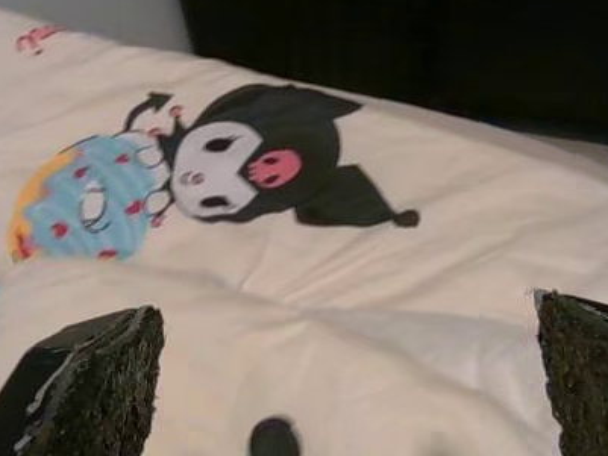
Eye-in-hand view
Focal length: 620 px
[INFO] the surface at (410,117) depth: 462 mm
[INFO] the surface at (317,329) depth estimate: 215 mm
[INFO] the surface at (232,320) observed depth: 223 mm
[INFO] measured depth of the surface at (334,158): 439 mm
[INFO] the surface at (78,68) depth value: 538 mm
[INFO] distance camera to the surface at (96,453): 78 mm
[INFO] distance from camera to the surface at (41,249): 418 mm
